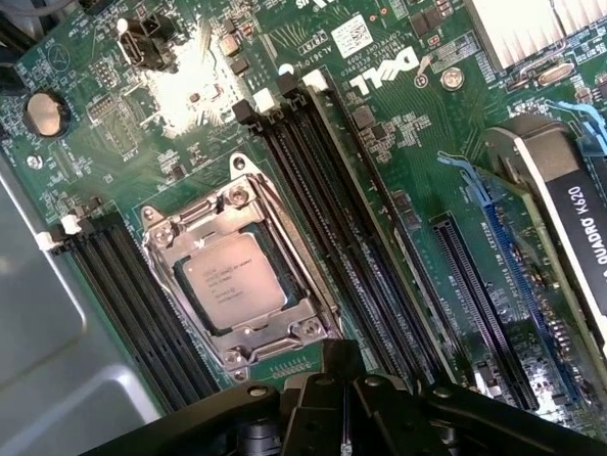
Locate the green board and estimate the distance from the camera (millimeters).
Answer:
(411, 131), 159 millimeters

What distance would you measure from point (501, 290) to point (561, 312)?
63 millimetres

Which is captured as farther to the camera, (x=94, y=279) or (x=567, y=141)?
(x=94, y=279)

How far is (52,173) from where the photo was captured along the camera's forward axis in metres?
0.210

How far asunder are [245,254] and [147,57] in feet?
0.308

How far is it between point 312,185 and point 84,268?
0.440 ft

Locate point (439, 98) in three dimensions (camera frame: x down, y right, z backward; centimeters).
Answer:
(-5.0, 5.3, -15.4)

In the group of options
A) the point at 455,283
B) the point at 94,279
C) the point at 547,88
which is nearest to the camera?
the point at 547,88

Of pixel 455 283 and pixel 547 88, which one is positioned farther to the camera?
pixel 455 283

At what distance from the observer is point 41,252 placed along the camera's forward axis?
21.5 cm

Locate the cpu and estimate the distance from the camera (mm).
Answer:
(234, 280), 188 mm

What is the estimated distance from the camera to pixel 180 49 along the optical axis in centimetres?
17.5

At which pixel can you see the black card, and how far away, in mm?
(585, 243), 89 mm

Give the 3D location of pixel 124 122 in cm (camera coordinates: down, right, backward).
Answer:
(-5.1, -8.6, -19.2)

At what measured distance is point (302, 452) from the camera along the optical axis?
7.4 cm

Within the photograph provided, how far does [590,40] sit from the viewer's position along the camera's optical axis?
13.7cm

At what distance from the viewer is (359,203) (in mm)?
165

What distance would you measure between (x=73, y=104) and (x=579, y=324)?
0.222 m

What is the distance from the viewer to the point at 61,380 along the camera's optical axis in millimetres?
197

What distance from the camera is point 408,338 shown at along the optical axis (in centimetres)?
17.9
